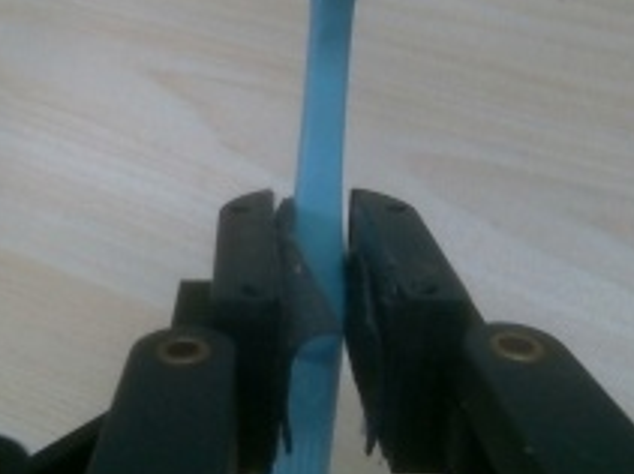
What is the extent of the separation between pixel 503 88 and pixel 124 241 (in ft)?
0.392

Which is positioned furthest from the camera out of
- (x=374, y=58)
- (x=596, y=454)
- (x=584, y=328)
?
(x=374, y=58)

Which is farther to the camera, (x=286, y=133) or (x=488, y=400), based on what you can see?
(x=286, y=133)

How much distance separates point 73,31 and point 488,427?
192mm

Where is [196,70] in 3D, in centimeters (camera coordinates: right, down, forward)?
(-3.8, -5.3, 20.1)

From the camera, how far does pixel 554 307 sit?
17.8 centimetres

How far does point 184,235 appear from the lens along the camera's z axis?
7.40 inches

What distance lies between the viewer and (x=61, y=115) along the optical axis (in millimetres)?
200

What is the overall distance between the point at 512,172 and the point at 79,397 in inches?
5.34

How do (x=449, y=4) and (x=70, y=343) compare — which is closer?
(x=70, y=343)

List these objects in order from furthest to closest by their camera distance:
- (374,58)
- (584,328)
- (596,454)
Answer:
(374,58) → (584,328) → (596,454)

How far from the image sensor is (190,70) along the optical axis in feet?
0.660

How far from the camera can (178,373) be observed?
0.065m

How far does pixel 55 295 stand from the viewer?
18.5cm

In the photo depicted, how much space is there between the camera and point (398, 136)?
19.2cm

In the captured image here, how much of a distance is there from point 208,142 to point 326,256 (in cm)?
11.0

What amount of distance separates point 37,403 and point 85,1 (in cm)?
13.0

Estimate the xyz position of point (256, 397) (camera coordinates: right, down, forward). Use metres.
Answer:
(-0.007, 0.018, 0.075)

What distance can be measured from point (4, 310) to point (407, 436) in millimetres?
147

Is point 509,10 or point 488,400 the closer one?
point 488,400

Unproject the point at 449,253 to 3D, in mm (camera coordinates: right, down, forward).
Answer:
(35, 4, 183)

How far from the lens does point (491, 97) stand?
0.194m

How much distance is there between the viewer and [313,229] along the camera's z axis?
9.4cm
